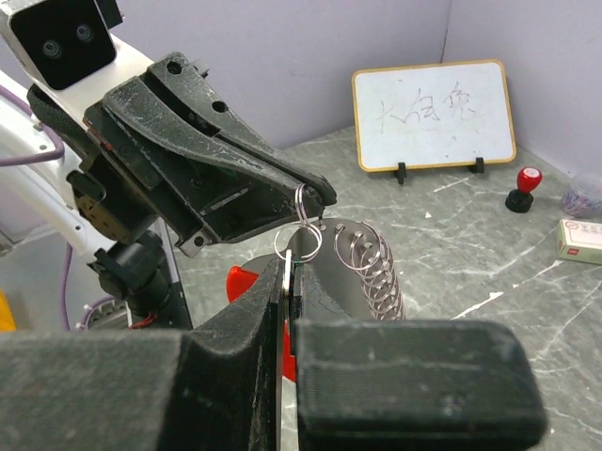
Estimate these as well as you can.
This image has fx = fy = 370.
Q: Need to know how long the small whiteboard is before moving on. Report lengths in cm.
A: approx. 29.7 centimeters
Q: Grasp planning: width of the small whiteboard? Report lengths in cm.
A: approx. 21.0 centimeters
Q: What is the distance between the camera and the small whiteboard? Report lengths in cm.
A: approx. 72.1 centimeters
